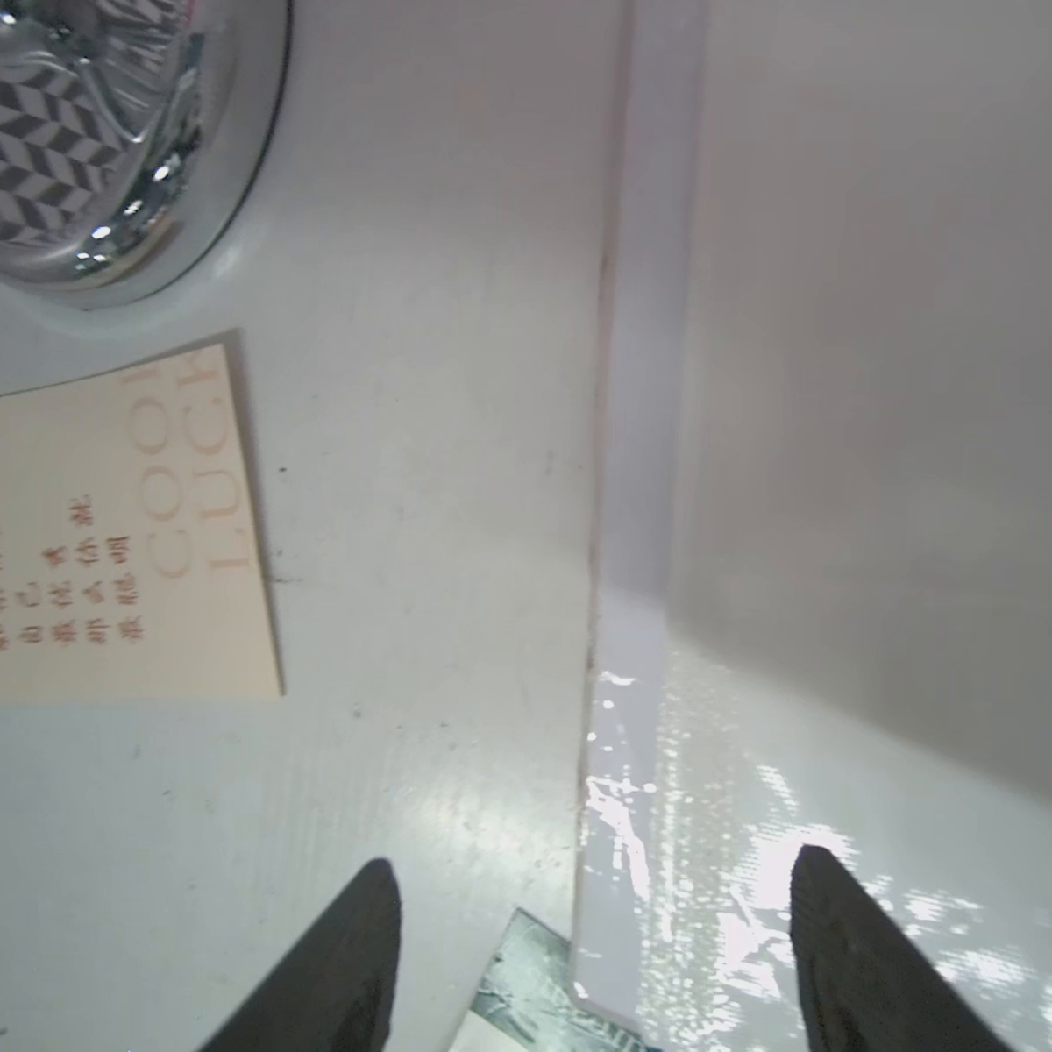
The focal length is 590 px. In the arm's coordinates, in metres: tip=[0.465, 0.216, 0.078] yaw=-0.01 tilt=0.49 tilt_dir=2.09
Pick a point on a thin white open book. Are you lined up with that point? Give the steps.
Thin white open book: pixel (948, 411)
Where the gripper would land: (618, 735)
Offset right in the picture ≈ 0.071 m
Offset up in the picture ≈ 0.076 m
Picture right, in the arm's axes = (cos(yaw), sin(yaw)) = (cos(-0.01), sin(-0.01)) = (1.000, -0.010)
Picture up, in the arm's axes = (-sin(yaw), cos(yaw)) = (0.010, 1.000)
Move = offset right × picture right + offset up × picture up = 0.071 × (1.000, -0.010) + 0.076 × (0.010, 1.000) = (0.072, 0.075) m
New position = tip + move = (0.465, 0.216) + (0.072, 0.075) = (0.537, 0.291) m
Distance to move = √(0.072² + 0.075²) = 0.104 m
Lined up (within 0.02 m)? 0.104 ≥ 0.02, so no
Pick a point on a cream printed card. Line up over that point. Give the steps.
Cream printed card: pixel (103, 546)
Where the gripper would land: (618, 735)
Offset right in the picture ≈ -0.185 m
Offset up in the picture ≈ 0.042 m
Picture right, in the arm's axes = (cos(yaw), sin(yaw)) = (cos(-0.01), sin(-0.01)) = (1.000, -0.010)
Picture up, in the arm's axes = (-sin(yaw), cos(yaw)) = (0.010, 1.000)
Move = offset right × picture right + offset up × picture up = -0.185 × (1.000, -0.010) + 0.042 × (0.010, 1.000) = (-0.185, 0.044) m
New position = tip + move = (0.465, 0.216) + (-0.185, 0.044) = (0.280, 0.260) m
Distance to move = √((-0.185)² + 0.044²) = 0.190 m
Lined up to begin with (within 0.02 m)? 0.190 ≥ 0.02, so no
